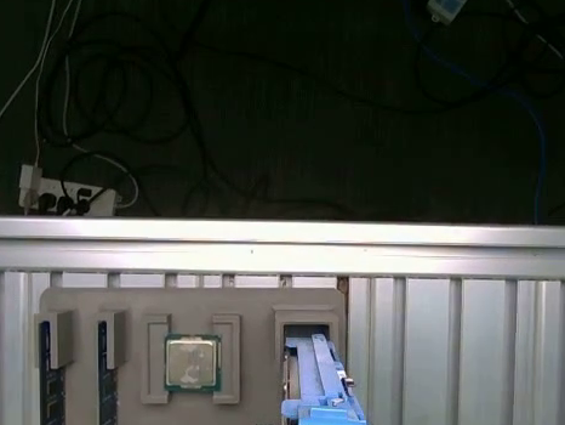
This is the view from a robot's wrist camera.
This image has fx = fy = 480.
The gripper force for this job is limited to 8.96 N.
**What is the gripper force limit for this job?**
The gripper force limit is 8.96 N.

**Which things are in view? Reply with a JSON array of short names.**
["processor", "grey holder", "two upright dark blue boards", "blue plastic part", "silver grooved table", "white power strip", "cables"]

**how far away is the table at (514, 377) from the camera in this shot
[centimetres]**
33.9 centimetres

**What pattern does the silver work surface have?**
Parallel grooves or slats

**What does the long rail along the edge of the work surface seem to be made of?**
Silvery metal, likely aluminium

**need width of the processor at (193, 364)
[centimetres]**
3.6 centimetres

